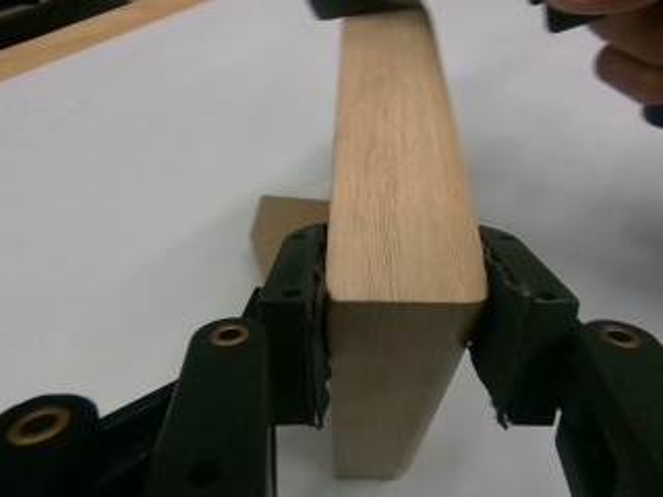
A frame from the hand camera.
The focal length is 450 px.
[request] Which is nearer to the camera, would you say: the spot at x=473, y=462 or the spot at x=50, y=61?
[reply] the spot at x=473, y=462
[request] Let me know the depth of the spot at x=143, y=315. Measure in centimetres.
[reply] 21.4 centimetres
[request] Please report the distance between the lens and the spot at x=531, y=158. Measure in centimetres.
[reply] 27.6 centimetres
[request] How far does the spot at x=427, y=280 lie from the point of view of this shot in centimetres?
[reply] 6.9 centimetres
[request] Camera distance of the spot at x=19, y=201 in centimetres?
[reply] 26.5 centimetres
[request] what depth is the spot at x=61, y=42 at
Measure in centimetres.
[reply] 42.6 centimetres
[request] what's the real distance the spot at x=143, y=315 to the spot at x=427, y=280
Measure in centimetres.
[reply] 17.9 centimetres
